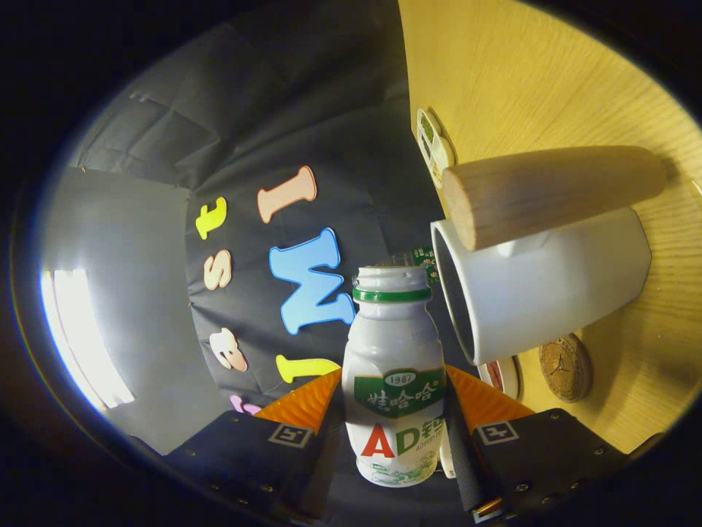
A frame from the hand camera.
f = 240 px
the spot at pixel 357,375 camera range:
10.0 centimetres.
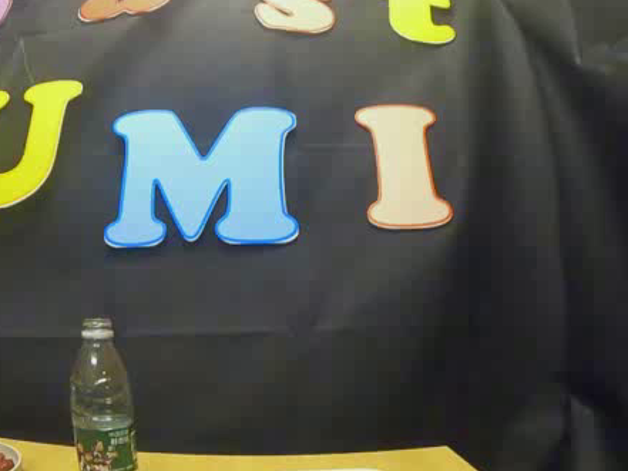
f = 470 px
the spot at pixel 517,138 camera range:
94.8 centimetres.
